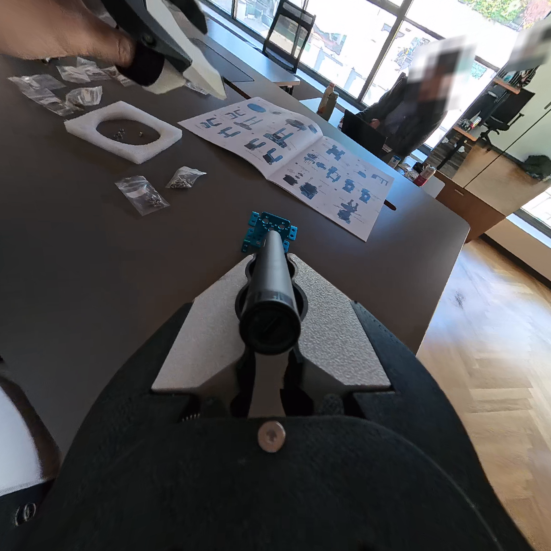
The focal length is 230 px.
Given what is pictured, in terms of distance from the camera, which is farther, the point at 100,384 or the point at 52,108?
the point at 52,108

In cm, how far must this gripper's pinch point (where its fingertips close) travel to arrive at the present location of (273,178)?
31.8

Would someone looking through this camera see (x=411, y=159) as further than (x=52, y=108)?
Yes

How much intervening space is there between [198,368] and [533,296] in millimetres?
3631

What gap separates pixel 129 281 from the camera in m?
0.25

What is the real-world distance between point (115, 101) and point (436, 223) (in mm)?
681

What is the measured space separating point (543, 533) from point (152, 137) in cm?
239.4

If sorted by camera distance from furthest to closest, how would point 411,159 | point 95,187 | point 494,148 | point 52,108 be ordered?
point 494,148 → point 411,159 → point 52,108 → point 95,187

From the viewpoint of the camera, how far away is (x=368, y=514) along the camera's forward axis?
4.0 cm

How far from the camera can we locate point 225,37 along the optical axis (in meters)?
2.03

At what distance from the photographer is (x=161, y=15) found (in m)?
0.17

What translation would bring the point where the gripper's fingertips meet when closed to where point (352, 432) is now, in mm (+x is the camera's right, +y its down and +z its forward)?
(19, 48, -102)

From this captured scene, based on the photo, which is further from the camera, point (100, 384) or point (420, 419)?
point (100, 384)

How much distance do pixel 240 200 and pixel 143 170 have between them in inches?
5.81

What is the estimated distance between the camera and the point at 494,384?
1643mm

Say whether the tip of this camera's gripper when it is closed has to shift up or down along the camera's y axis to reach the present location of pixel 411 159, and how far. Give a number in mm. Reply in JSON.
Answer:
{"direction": "up", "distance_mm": 912}

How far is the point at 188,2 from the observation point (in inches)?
8.47

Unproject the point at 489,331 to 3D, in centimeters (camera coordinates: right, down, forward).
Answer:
(178.9, 46.7, 193.6)

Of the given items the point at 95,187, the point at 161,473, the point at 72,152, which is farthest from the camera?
the point at 72,152

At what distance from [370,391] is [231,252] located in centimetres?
26.8

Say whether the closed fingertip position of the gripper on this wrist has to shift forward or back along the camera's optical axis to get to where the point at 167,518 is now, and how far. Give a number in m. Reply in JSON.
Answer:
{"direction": "back", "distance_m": 0.113}

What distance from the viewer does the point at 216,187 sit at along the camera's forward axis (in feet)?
1.21

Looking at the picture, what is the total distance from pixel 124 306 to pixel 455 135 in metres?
4.41

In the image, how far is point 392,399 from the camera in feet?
0.20

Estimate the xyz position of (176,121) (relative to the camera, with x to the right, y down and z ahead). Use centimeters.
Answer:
(-18.8, -29.3, 43.9)

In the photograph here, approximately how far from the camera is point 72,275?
0.773 feet

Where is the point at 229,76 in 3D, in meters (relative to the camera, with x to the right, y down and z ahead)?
(-0.125, -0.539, 0.626)
